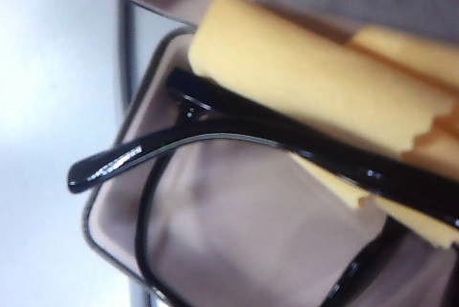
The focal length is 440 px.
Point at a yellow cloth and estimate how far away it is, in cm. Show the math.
Location: (395, 93)
Opposite edges: (346, 139), (384, 28)
Size in the image = sqrt((384 - 346)^2 + (139 - 28)^2) = 117 px
Physical size: about 2.1 cm
Depth = focal length * physical size / size in the image = 440 * 2.1 / 117 = 7.9 cm
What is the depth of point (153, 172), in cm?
12.7
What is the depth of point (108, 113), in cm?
14.9
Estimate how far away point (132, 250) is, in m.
0.127
